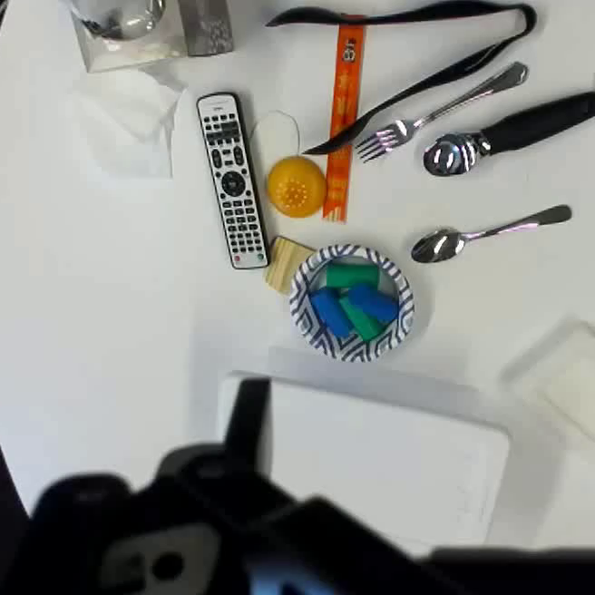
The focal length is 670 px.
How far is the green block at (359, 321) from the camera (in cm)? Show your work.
Real size ≈ 5.7 cm
Opposite edges: (341, 306), (376, 335)
Size in pixels = √((376 - 341)² + (335 - 306)²) = 45 px
Depth = focal length · real size / size in pixels = 670 · 5.7 / 45 = 84.9 cm
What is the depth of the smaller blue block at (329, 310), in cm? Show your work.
Real size ≈ 6.7 cm
Opposite edges: (320, 289), (342, 338)
Size in pixels = √((342 - 320)² + (338 - 289)²) = 54 px
Depth = focal length · real size / size in pixels = 670 · 6.7 / 54 = 83.1 cm
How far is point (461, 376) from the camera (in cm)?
83.3
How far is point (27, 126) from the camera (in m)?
0.843
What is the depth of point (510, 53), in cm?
67.0
